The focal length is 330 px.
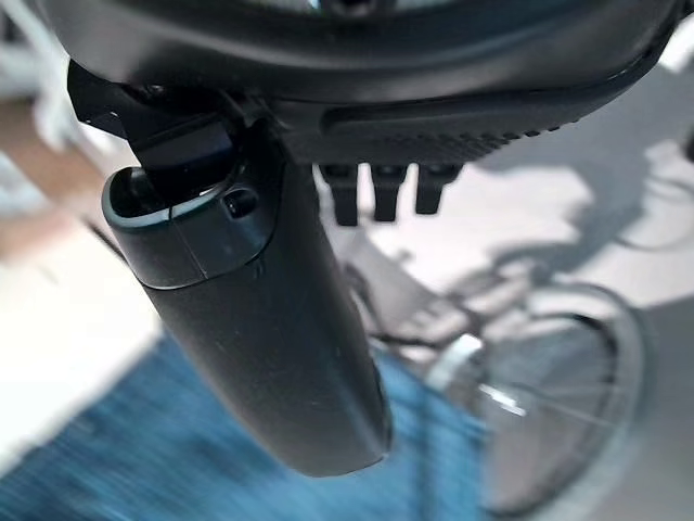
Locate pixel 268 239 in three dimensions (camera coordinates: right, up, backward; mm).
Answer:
(-17, 7, -71)

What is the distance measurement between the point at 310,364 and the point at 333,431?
0.03 meters

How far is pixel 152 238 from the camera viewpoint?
2.59 inches

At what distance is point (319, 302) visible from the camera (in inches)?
3.33

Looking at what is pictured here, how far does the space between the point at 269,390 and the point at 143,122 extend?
0.07m

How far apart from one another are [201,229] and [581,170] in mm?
713

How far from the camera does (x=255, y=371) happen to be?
0.09m

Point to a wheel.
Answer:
(564, 402)

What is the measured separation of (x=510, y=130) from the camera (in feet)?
0.22

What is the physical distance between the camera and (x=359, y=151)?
0.08m

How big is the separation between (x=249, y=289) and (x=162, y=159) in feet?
0.10

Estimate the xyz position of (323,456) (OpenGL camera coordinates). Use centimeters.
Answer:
(-0.9, -7.7, -13.6)

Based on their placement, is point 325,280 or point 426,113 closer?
point 426,113

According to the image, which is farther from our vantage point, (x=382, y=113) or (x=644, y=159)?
(x=644, y=159)

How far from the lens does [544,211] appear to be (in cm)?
64.9

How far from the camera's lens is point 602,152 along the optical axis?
22.15 inches

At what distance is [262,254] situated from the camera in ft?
0.23

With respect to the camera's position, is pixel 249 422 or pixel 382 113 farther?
pixel 249 422
